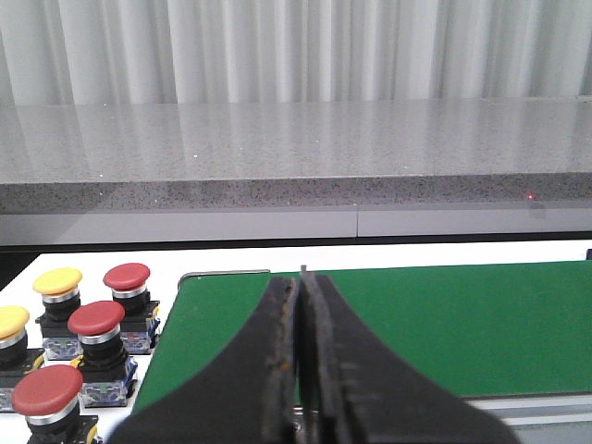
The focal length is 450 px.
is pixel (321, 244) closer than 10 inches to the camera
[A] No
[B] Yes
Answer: A
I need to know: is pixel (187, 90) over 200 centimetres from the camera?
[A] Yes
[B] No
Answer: B
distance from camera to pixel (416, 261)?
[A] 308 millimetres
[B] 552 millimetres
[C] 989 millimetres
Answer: B
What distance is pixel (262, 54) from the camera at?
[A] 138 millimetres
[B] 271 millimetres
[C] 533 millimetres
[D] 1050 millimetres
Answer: D
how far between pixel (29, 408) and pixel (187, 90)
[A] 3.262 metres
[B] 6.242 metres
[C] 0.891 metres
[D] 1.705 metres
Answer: C
